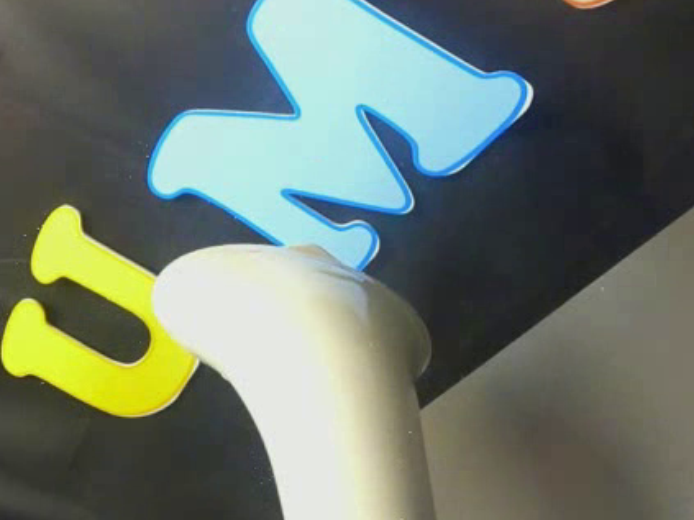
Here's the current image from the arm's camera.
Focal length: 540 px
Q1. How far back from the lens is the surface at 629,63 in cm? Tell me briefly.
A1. 49.3 cm from the camera.

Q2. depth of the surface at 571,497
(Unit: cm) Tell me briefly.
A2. 20.9 cm, roughly.

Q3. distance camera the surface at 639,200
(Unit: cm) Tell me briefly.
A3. Estimated at 55.5 cm.

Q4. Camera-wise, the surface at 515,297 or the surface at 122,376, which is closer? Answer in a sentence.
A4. I'd say the surface at 515,297.

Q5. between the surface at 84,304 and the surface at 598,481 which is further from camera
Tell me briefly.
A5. Probably the surface at 84,304.

